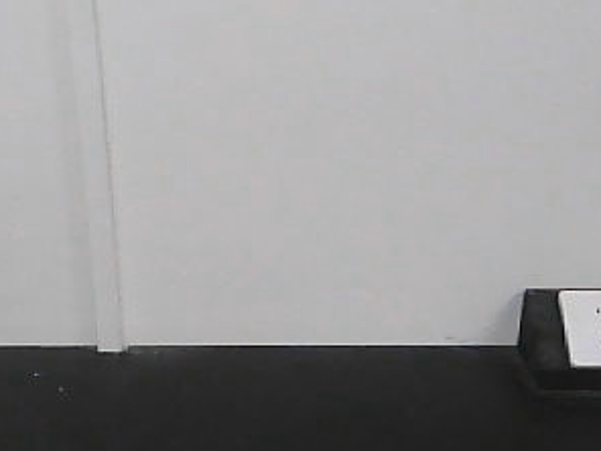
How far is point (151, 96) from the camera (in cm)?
95.8
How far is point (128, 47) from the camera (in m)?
0.94
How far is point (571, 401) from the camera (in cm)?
97.0
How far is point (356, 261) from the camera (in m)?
1.03
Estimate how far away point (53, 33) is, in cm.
93.3
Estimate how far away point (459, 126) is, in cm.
96.5
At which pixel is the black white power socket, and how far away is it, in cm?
(567, 338), 99.0 cm
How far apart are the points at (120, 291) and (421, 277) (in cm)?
31.2
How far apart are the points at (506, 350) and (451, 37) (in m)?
0.33
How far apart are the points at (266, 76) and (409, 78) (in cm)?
13.5
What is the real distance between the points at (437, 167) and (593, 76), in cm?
16.9
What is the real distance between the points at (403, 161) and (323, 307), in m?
0.18
